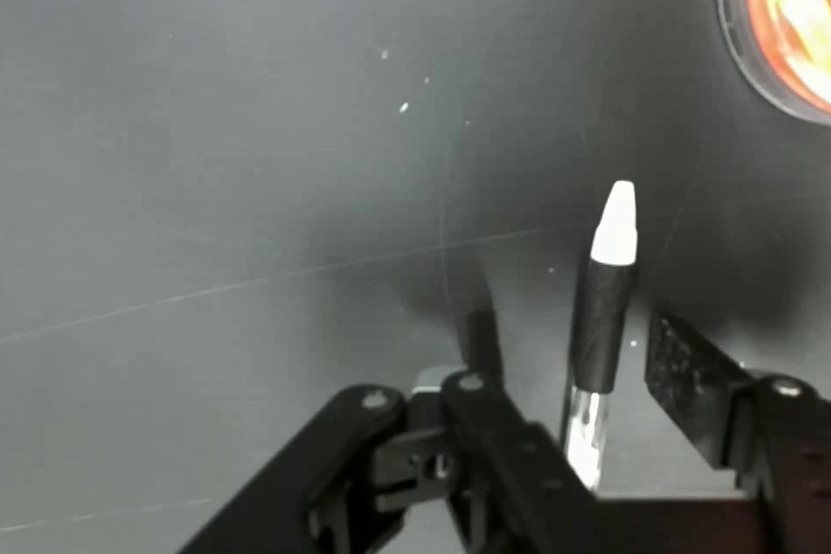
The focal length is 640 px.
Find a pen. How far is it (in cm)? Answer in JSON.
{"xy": [606, 283], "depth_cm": 16.2}
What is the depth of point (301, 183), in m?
0.162
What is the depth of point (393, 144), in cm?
15.8
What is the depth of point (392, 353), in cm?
17.5
